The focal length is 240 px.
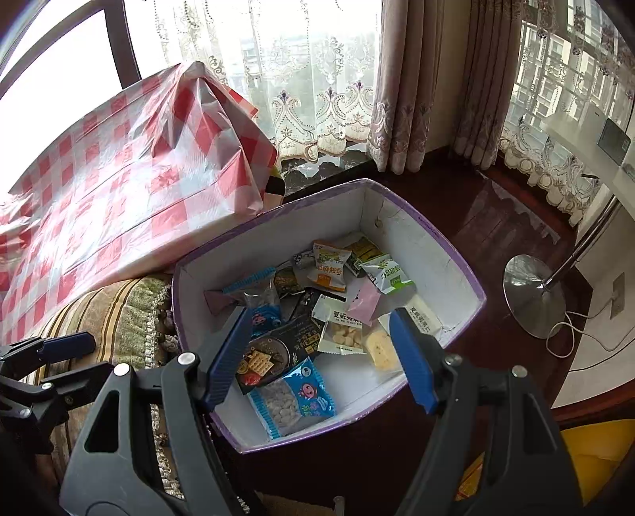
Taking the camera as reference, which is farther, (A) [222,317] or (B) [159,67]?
(B) [159,67]

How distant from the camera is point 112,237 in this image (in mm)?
270

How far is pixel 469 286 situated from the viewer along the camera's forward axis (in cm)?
24.6

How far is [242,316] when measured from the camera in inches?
4.10

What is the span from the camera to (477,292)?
0.233m

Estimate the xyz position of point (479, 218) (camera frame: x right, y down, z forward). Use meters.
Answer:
(0.902, -0.162, 1.178)

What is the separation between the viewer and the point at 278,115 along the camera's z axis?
933 mm

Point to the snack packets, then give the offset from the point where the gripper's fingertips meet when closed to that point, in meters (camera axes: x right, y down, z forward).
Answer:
(337, 314), offset (0.020, 0.053, 0.186)

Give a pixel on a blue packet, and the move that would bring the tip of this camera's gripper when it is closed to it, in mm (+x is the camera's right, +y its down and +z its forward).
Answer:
(291, 399), offset (-36, 146, 122)

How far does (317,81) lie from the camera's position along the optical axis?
85.7 centimetres

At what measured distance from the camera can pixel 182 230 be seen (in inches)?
10.32

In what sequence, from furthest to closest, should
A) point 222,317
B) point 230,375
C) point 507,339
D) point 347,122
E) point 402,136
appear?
point 347,122
point 402,136
point 507,339
point 222,317
point 230,375

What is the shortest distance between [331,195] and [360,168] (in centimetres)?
94.6

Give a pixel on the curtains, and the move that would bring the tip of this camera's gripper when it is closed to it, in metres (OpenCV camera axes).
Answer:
[400,99], offset (0.330, -0.654, 0.719)

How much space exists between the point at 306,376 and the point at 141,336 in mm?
189

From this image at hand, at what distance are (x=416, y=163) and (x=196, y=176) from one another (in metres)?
1.078

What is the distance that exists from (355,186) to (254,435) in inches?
13.96

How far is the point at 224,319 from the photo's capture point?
0.330 m

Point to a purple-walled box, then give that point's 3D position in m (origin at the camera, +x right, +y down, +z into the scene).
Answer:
[468, 274], at (0.171, 0.032, 0.245)

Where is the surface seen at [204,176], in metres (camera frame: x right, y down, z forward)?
(-0.175, -0.106, 0.327)

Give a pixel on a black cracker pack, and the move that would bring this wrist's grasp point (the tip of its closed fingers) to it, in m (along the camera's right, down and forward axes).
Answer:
(278, 349), offset (-0.055, 0.091, 0.154)

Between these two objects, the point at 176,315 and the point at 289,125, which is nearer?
the point at 176,315

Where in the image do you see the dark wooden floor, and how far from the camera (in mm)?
(496,222), 1160 mm
